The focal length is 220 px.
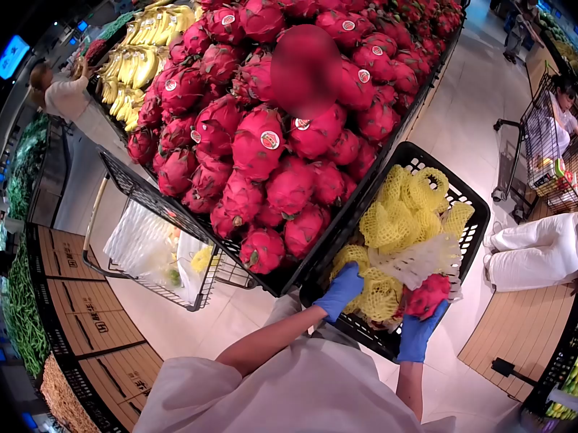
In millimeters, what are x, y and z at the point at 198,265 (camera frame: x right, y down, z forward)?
(-342, 182, 779)

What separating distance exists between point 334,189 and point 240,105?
286 millimetres

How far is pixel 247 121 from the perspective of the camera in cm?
32.1

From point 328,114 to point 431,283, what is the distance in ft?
1.216

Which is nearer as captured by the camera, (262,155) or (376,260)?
(262,155)

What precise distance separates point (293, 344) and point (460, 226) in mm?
501

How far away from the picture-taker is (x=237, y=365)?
0.296m

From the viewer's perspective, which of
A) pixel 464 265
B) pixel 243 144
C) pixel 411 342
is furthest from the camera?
pixel 464 265

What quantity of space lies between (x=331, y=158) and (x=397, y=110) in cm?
28.1

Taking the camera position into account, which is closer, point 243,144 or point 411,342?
point 243,144

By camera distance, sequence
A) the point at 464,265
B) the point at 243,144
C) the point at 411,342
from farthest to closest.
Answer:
the point at 464,265
the point at 411,342
the point at 243,144

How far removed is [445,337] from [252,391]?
171.9cm

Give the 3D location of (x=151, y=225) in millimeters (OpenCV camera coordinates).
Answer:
(-586, 33, 813)

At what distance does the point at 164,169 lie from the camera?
429mm

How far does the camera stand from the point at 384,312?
16.52 inches

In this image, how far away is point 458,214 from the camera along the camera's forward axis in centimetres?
46.5

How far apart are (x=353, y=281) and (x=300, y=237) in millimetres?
147

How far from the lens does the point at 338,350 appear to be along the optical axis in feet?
1.142

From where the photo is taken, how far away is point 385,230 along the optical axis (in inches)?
17.94

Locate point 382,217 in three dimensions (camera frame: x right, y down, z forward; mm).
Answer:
(208, 2, 467)

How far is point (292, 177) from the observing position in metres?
0.352

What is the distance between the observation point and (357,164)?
0.468 m

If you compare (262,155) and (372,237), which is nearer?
(262,155)
